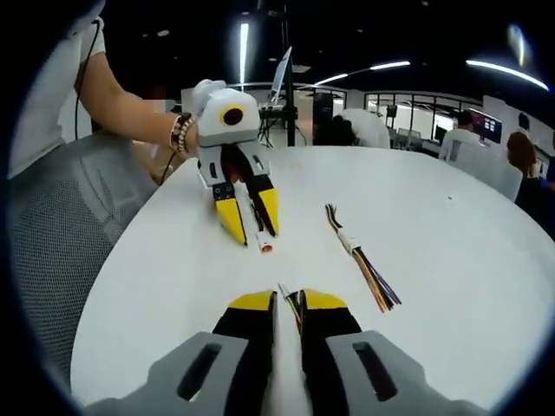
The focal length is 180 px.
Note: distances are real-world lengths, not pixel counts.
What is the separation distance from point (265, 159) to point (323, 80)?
6351 mm

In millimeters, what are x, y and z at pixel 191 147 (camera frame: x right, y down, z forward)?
(-135, -92, 232)

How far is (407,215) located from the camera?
21.9 centimetres

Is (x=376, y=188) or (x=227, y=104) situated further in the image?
(x=376, y=188)

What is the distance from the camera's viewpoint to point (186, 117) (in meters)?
0.227

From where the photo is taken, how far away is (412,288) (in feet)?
0.384

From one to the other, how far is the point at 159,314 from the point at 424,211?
352 millimetres

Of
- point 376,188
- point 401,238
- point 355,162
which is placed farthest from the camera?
point 355,162

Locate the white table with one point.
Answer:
(452,261)

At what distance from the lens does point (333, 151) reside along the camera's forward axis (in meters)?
0.599

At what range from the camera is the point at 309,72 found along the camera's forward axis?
455.1 centimetres

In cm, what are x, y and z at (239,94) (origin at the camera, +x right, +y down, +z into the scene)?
(-5.0, -13.2, 17.4)

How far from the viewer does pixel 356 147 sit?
0.694m

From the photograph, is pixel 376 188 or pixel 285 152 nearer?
pixel 376 188

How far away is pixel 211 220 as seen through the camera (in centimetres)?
21.4

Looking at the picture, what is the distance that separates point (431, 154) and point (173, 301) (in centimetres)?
480.4

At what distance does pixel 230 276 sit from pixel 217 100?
0.585ft

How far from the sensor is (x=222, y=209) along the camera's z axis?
176 mm
